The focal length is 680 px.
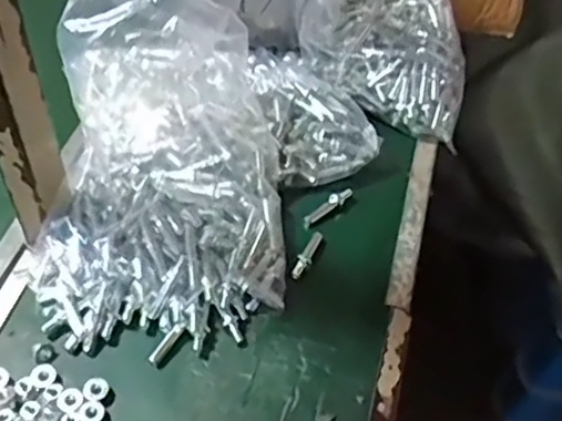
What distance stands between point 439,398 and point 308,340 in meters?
0.854

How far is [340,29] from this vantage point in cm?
67.9

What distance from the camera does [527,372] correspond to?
108.0 cm

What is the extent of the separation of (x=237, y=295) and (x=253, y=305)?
1.7 centimetres

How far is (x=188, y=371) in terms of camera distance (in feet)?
1.573

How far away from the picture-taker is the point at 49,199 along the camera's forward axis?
1.613 ft

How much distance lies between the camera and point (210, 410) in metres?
0.466

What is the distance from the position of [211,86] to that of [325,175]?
0.131m

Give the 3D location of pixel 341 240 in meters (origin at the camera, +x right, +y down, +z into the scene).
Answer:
(0.051, 0.026, 0.567)

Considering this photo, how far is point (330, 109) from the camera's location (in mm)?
607

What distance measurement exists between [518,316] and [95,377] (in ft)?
2.973

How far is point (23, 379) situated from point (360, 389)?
9.15 inches

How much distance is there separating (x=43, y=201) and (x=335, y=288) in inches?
9.04

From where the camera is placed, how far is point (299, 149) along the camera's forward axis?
59.1 centimetres

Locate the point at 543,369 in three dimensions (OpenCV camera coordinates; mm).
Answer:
(417, 252, 1070)

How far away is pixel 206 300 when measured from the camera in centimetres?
49.5

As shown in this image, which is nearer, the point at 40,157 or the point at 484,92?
the point at 40,157

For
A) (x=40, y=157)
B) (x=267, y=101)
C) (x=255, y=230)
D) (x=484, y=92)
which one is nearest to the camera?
(x=40, y=157)

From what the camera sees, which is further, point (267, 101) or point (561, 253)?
point (561, 253)

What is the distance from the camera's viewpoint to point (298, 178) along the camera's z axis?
23.17 inches

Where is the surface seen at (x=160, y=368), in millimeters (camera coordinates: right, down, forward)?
(-85, 112, 479)

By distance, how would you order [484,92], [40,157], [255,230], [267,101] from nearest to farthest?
[40,157]
[255,230]
[267,101]
[484,92]

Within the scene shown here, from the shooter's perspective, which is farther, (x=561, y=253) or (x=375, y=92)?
(x=561, y=253)
